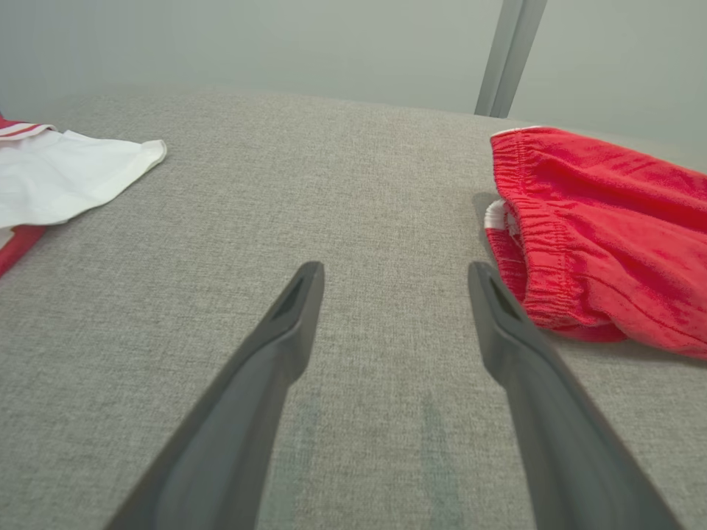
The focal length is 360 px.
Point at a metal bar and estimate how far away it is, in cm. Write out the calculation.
Position in the image: (514, 24)
Endpoints: (490, 50), (526, 61)
Span in pixels = sqrt((526 - 490)^2 + (61 - 50)^2) = 38 px
Actual span ≈ 6.7 cm
Depth = focal length * actual span / span in pixels = 360 * 6.7 / 38 = 63.5 cm
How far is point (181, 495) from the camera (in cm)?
5.2
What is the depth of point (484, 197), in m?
0.246
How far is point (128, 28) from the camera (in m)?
0.596
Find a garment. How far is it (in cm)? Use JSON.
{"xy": [648, 255], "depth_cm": 16.6}
